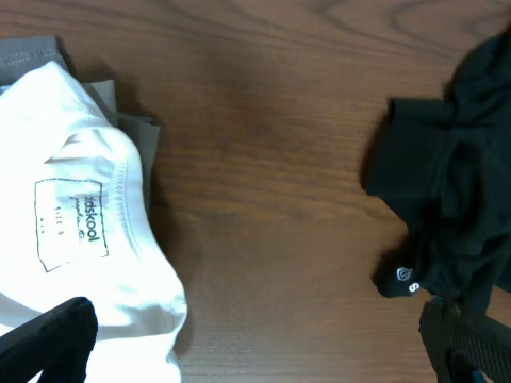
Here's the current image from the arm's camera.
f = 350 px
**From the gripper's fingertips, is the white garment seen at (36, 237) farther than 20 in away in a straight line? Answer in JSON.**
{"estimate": false}

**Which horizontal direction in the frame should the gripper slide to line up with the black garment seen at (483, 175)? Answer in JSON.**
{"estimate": "right"}

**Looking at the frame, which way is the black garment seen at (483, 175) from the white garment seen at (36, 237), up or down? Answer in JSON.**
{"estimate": "up"}

